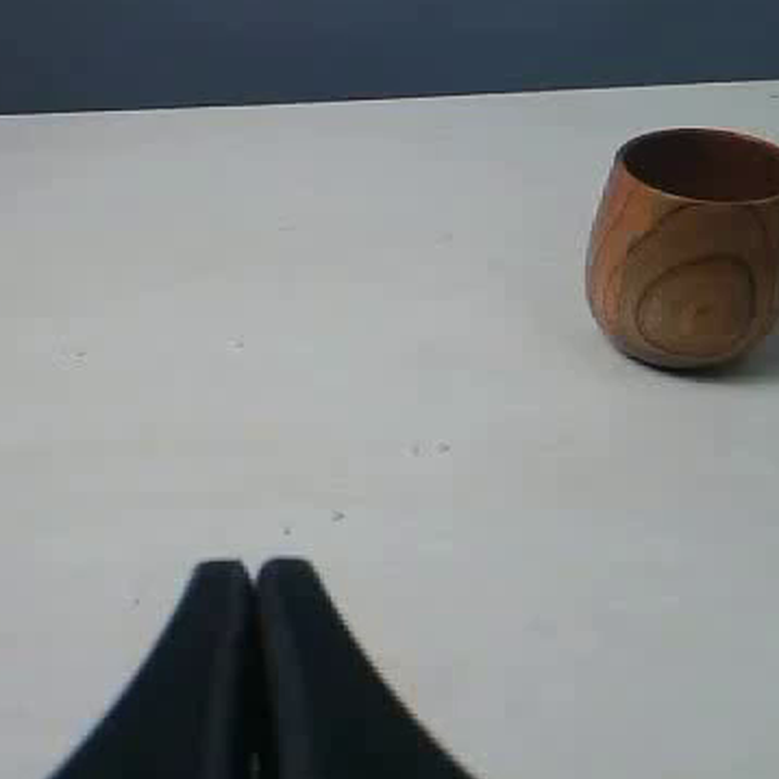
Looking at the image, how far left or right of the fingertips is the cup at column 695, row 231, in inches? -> For the cup at column 695, row 231: 6.3 inches right.
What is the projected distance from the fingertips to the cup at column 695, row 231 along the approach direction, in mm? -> 273 millimeters ahead.
